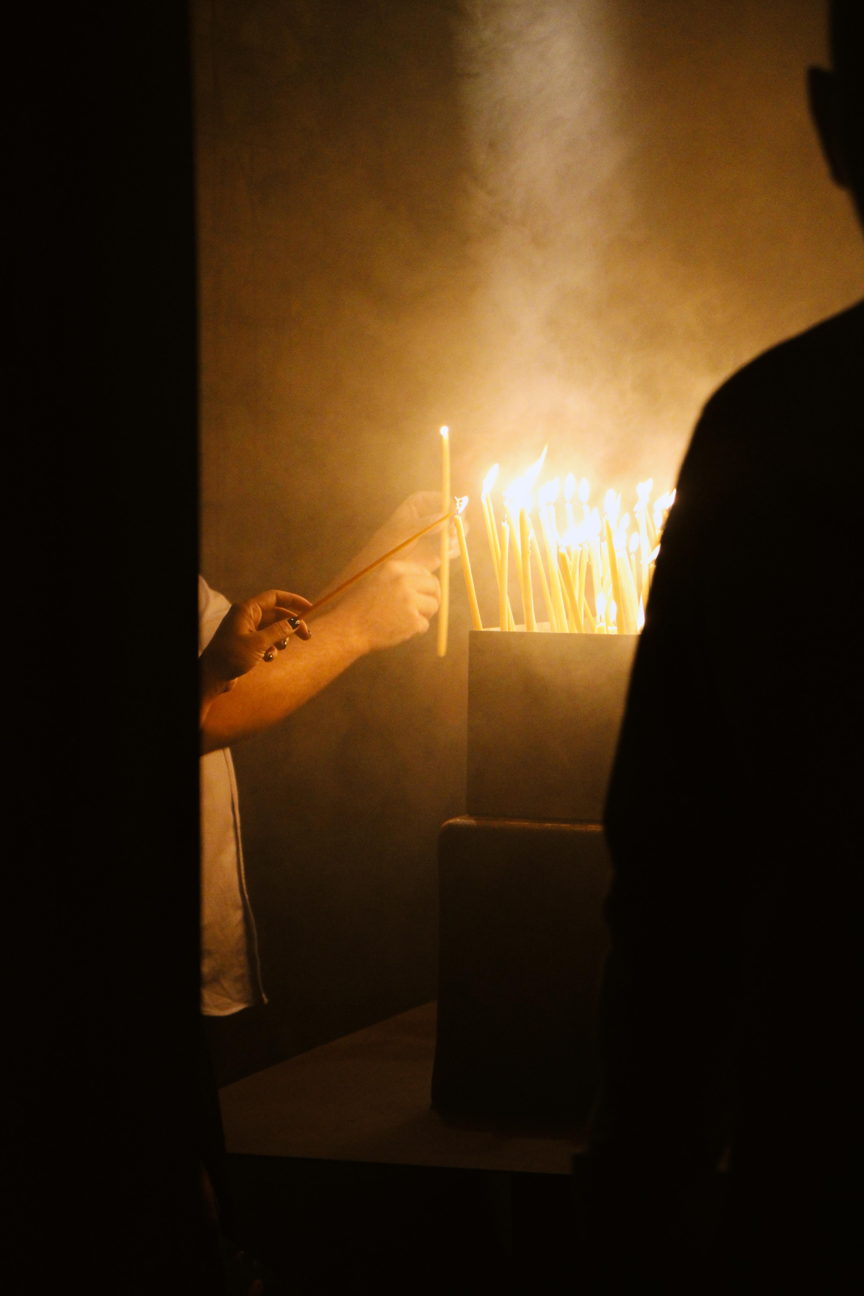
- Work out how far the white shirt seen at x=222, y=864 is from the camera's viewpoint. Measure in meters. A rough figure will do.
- approximately 1.52 meters
